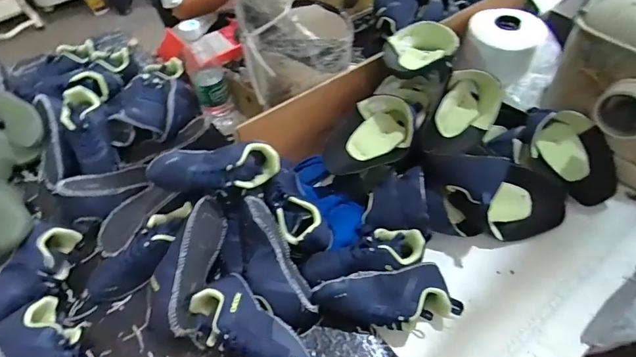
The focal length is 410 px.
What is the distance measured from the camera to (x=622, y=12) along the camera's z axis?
0.64 m

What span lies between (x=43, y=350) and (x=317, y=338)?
1.172 feet

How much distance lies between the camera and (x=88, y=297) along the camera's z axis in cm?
63.8

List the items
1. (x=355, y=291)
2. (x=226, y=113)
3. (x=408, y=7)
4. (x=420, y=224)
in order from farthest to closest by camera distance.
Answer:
(x=408, y=7) > (x=226, y=113) > (x=420, y=224) > (x=355, y=291)

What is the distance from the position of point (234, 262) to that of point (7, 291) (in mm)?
318

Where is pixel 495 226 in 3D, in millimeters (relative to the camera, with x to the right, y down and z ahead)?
(306, 83, 694)

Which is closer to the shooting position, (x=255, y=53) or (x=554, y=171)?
(x=255, y=53)

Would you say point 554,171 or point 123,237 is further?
point 554,171

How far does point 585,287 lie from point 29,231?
2.868 ft

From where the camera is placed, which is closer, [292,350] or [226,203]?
[292,350]

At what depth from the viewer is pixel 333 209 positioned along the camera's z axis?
2.286 feet

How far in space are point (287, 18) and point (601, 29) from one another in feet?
1.71

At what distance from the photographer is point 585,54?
2.267 ft

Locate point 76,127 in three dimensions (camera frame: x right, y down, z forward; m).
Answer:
(-0.439, -0.093, 0.745)

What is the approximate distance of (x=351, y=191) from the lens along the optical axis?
0.75 m

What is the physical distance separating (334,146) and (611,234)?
503mm

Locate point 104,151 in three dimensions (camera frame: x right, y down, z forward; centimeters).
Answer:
(-39.7, -5.0, 76.2)

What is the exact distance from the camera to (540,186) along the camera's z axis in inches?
28.16

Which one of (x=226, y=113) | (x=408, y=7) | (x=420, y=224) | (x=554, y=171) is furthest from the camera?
(x=408, y=7)

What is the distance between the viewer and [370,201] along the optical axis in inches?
26.67

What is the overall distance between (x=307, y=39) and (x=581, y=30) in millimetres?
478

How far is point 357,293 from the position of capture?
0.57 m

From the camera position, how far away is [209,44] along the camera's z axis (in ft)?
3.71
